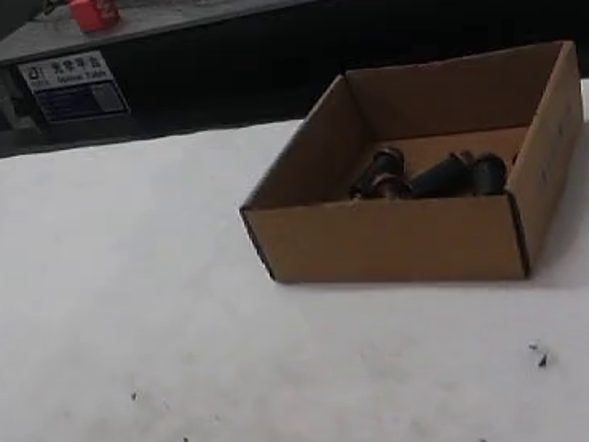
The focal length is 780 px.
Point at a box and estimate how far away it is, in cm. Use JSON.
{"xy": [391, 246], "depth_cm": 40.0}
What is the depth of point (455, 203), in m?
0.368
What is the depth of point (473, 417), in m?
0.330
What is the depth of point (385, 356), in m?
0.376
